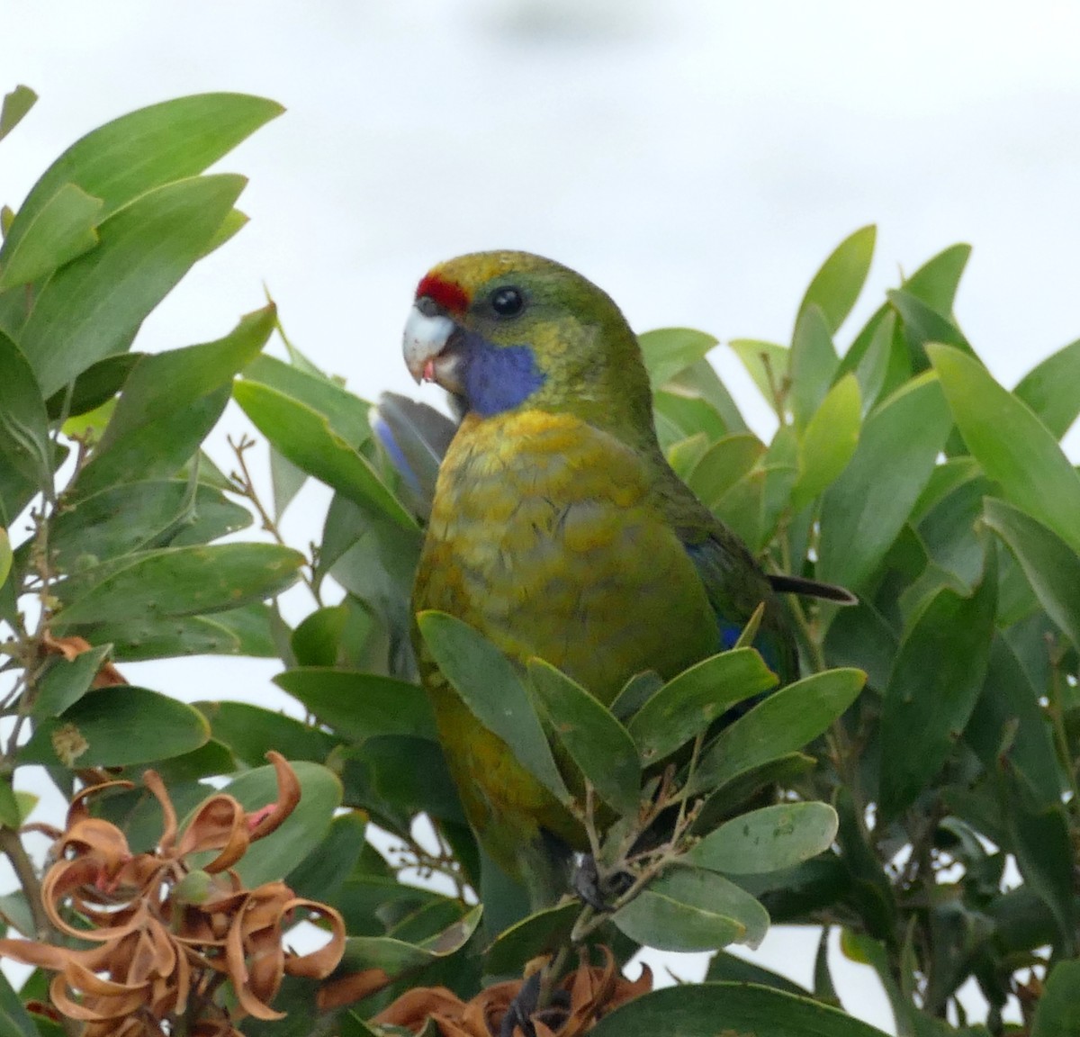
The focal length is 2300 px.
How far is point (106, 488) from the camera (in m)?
0.431
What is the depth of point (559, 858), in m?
0.483
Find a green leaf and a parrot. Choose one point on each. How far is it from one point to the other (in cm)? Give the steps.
Green leaf: at (933, 689), depth ≈ 47.5 cm
Parrot: at (560, 526), depth ≈ 48.3 cm
Gap across the image ≈ 8.4 cm
Depth gap = 48.3 - 47.5 = 0.8 cm
Total distance = √(gap across the image² + depth gap²) = √(8.4² + 0.8²) = 8.4 cm
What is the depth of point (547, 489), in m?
0.492
